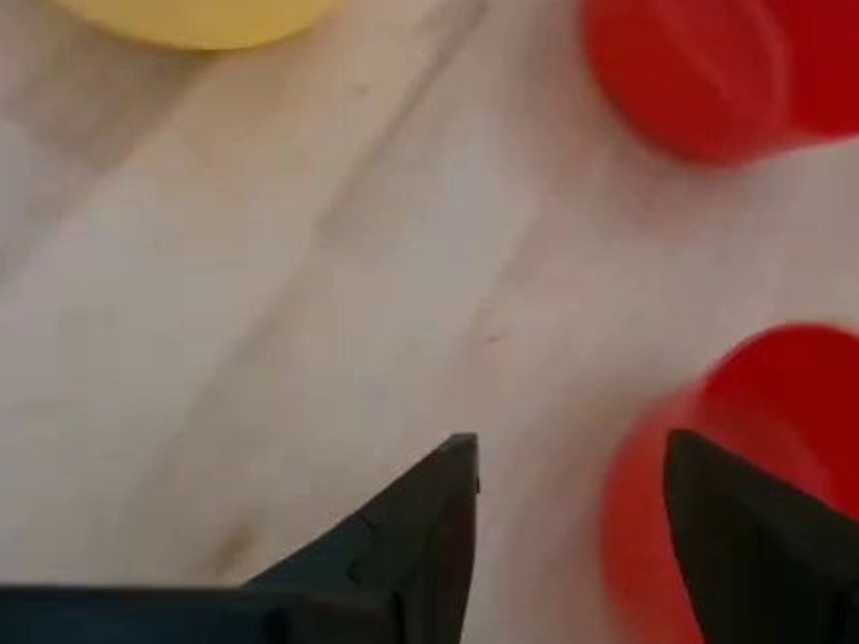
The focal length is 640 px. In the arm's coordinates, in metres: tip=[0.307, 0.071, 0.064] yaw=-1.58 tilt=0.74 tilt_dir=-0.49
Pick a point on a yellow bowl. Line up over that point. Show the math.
Yellow bowl: at (181, 16)
Where the gripper would land: (441, 483)
Offset right in the image ≈ -0.075 m
Offset up in the image ≈ 0.098 m
Image right, in the arm's axes = (cos(yaw), sin(yaw)) = (cos(-1.58), sin(-1.58)) = (-0.009, -1.000)
Image up, in the arm's axes = (-sin(yaw), cos(yaw)) = (1.000, -0.009)
Move = offset right · image right + offset up · image up = -0.075 · (-0.009, -1.000) + 0.098 · (1.000, -0.009) = (0.099, 0.074) m
Target = tip + move = (0.307, 0.071) + (0.099, 0.074) = (0.406, 0.145) m
Length of the move = √(0.099² + 0.074²) = 0.124 m
Lined up to begin with (within 0.02 m)? 0.124 ≥ 0.02, so no
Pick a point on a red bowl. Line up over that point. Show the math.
Red bowl: at (749, 72)
Where the gripper would land: (441, 483)
Offset right in the image ≈ 0.114 m
Offset up in the image ≈ 0.157 m
Image right, in the arm's axes = (cos(yaw), sin(yaw)) = (cos(-1.58), sin(-1.58)) = (-0.009, -1.000)
Image up, in the arm's axes = (-sin(yaw), cos(yaw)) = (1.000, -0.009)
Move = offset right · image right + offset up · image up = 0.114 · (-0.009, -1.000) + 0.157 · (1.000, -0.009) = (0.156, -0.115) m
Target = tip + move = (0.307, 0.071) + (0.156, -0.115) = (0.463, -0.044) m
Length of the move = √(0.156² + (-0.115)²) = 0.194 m
Lined up to begin with (within 0.02 m)? 0.194 ≥ 0.02, so no
